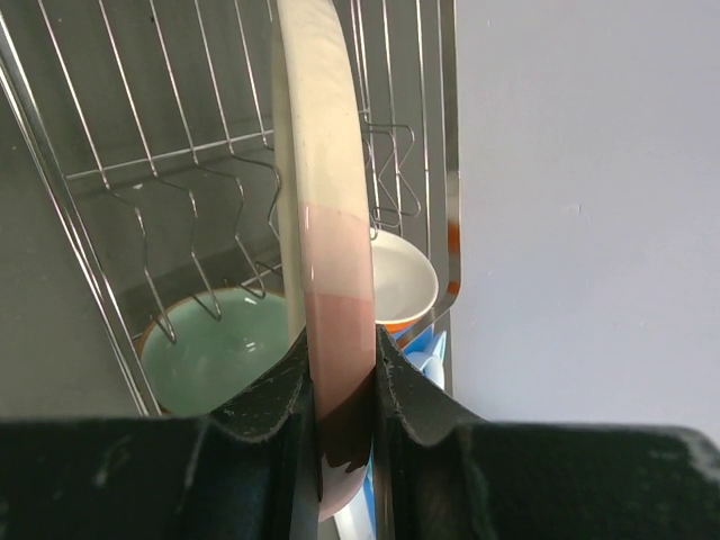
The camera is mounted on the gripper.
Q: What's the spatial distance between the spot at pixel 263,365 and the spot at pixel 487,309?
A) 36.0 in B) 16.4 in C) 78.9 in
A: B
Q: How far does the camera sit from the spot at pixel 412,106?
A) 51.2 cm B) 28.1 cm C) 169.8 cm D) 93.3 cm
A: A
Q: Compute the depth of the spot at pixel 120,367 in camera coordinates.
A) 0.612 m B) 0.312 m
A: B
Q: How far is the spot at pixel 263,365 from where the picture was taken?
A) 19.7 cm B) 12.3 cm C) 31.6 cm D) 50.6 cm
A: C
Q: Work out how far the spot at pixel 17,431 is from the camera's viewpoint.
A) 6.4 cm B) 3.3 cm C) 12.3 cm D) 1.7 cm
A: B
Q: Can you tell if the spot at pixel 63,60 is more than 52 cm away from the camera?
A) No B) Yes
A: A
